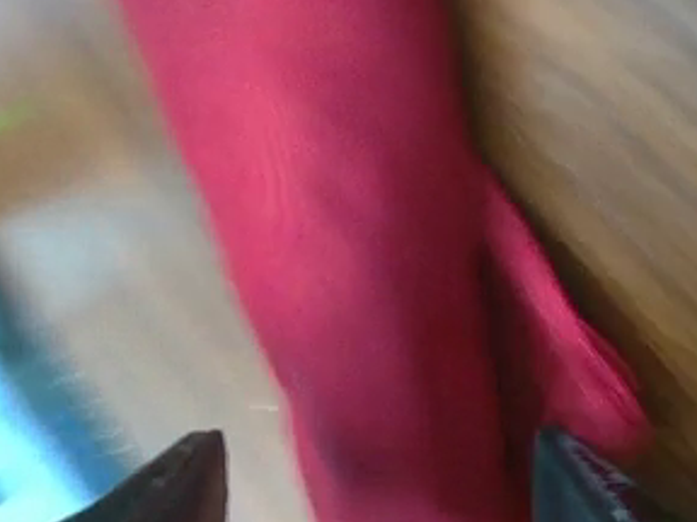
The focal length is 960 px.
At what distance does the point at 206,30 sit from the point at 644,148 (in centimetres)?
6.3

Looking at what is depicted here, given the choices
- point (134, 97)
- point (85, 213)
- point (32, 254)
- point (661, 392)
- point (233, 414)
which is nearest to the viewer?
point (661, 392)

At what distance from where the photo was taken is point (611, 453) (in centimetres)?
13.8

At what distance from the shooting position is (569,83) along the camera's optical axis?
0.386ft

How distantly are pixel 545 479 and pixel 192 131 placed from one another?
0.246 ft

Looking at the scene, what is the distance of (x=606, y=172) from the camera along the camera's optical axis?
119 millimetres

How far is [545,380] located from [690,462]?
24 millimetres

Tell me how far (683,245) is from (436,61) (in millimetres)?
41

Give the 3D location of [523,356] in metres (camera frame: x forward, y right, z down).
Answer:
(0.143, 0.027, 0.015)

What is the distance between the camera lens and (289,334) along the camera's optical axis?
0.495 feet

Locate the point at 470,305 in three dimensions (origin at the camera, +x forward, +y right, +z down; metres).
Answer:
(0.142, 0.018, 0.007)

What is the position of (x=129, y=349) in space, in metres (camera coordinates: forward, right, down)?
(0.316, -0.072, 0.029)

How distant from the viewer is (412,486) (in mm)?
148

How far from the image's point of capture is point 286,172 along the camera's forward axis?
5.45 inches

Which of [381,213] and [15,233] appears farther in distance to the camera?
[15,233]

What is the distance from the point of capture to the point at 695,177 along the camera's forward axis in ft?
0.356

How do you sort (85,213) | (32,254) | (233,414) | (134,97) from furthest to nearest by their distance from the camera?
(32,254)
(85,213)
(233,414)
(134,97)

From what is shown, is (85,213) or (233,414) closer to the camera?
(233,414)

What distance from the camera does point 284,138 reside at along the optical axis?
0.448 feet

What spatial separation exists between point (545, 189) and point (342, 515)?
0.066 m

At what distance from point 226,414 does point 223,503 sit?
124 mm

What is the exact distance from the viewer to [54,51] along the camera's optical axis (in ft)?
0.812

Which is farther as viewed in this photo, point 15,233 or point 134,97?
point 15,233
